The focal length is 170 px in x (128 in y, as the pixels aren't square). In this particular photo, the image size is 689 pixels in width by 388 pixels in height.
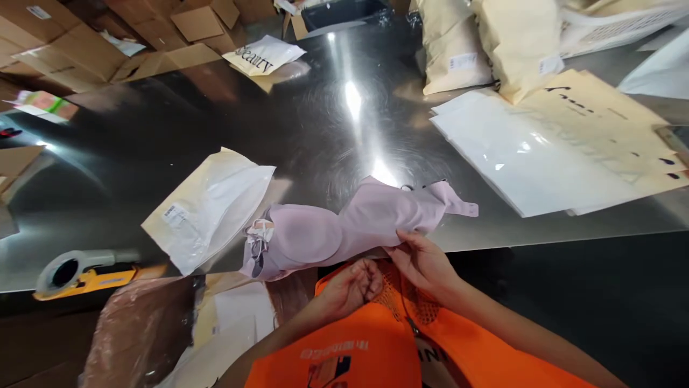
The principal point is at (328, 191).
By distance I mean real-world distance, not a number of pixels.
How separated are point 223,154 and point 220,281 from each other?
63.7 cm

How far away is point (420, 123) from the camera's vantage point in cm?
65.4

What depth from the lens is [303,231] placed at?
0.326 metres

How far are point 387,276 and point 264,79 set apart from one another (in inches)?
37.80

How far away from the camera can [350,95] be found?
12.246 feet

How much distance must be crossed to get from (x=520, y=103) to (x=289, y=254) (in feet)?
2.229

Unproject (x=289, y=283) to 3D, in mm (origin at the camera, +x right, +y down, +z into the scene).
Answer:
(-122, 381, 528)

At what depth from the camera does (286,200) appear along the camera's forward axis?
472 mm

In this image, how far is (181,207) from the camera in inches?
17.33

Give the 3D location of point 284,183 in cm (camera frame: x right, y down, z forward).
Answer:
(-12.1, -2.9, 47.2)

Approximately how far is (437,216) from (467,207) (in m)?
0.103

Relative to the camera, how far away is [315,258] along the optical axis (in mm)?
308

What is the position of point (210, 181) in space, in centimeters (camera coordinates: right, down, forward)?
(-28.3, -3.0, 40.8)

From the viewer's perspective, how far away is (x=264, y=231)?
1.242ft

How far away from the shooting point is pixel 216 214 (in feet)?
1.155

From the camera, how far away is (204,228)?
1.229ft
